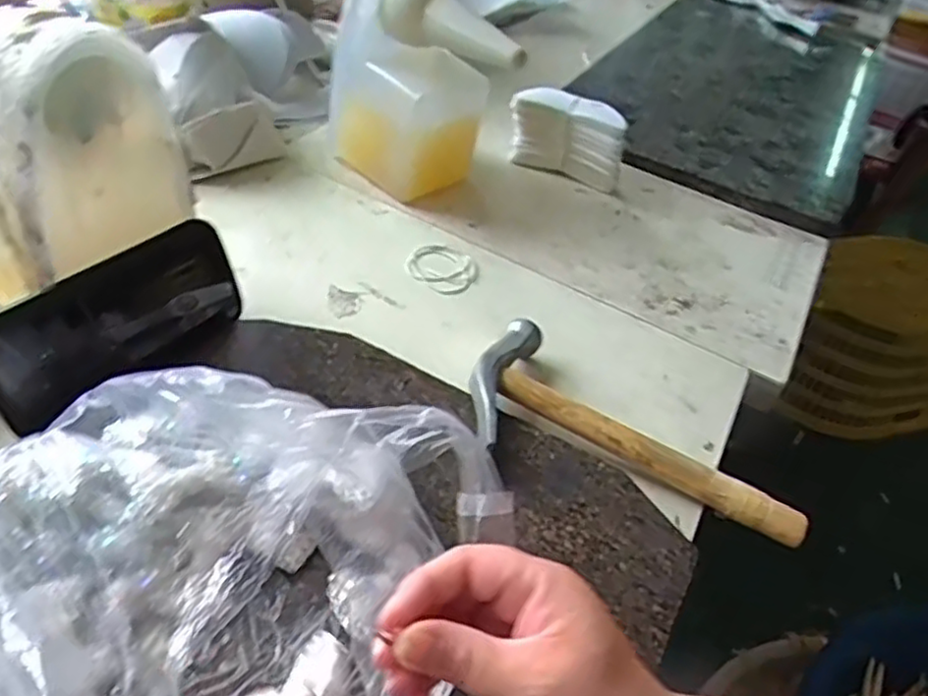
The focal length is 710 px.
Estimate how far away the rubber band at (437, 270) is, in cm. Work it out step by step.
Edge pixels: (410, 252), (473, 284)
Physical size ≈ 6.1 cm
Size in the image = sqrt((473 - 410)^2 + (284 - 252)^2) = 71 px
Distance = focal length * physical size / size in the image = 710 * 6.1 / 71 = 61.0 cm
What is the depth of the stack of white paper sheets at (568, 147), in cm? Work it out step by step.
Edge pixels: (511, 117), (623, 150)
Physical size ≈ 12.9 cm
Size in the image = sqrt((623 - 511)^2 + (150 - 117)^2) = 117 px
Distance = focal length * physical size / size in the image = 710 * 12.9 / 117 = 78.3 cm
